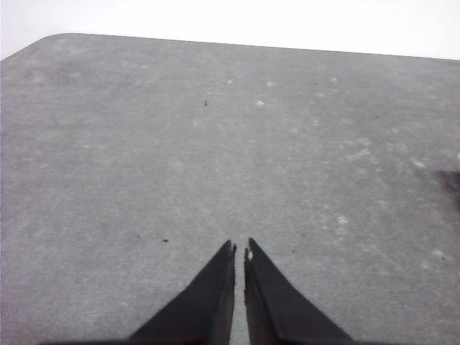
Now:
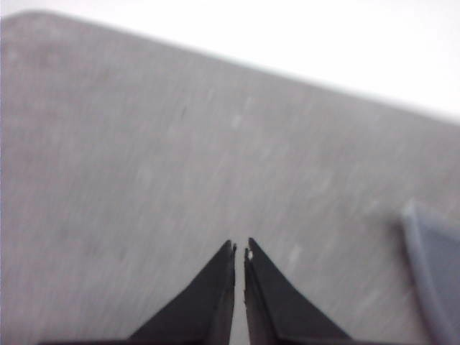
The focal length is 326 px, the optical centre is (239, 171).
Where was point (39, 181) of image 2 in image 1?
[74, 188]
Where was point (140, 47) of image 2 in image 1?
[155, 51]
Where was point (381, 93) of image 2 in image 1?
[412, 50]
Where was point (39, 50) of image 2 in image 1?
[62, 71]
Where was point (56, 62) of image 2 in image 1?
[78, 79]
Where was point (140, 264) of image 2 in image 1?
[179, 253]
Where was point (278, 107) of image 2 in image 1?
[302, 82]
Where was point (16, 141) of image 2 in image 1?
[48, 154]
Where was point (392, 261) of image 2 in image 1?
[452, 218]
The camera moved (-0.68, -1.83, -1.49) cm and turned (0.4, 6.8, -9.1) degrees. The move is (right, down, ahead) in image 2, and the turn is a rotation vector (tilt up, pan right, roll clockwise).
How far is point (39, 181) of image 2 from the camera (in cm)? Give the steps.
Same point in image 1: (74, 188)
Lens distortion: small
With the camera's turn undone = (74, 188) rotated by (-0.4, -6.8, 9.1) degrees = (21, 160)
Shift in y = 160 - 181 = -21 px
Pixels from centre = 160 - 171 = -11 px
Depth = (focal length * move down - pixels from centre * move ahead) / shift = (326 * (-1.83) - (-11) * (-1.49)) / (-21) = (-596.58 - 16.39) / (-21) = -612.97 / (-21) = 29.2 cm
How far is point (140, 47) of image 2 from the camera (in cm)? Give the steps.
Same point in image 1: (155, 51)
Lens distortion: small
With the camera's turn undone = (155, 51) rotated by (-0.4, -6.8, 9.1) degrees = (134, 34)
Shift in y = 34 - 47 = -13 px
Pixels from centre = 34 - 171 = -137 px
Depth = (focal length * move down - pixels from centre * move ahead) / shift = (326 * (-1.83) - (-137) * (-1.49)) / (-13) = (-596.58 - 204.13) / (-13) = -800.71 / (-13) = 61.6 cm
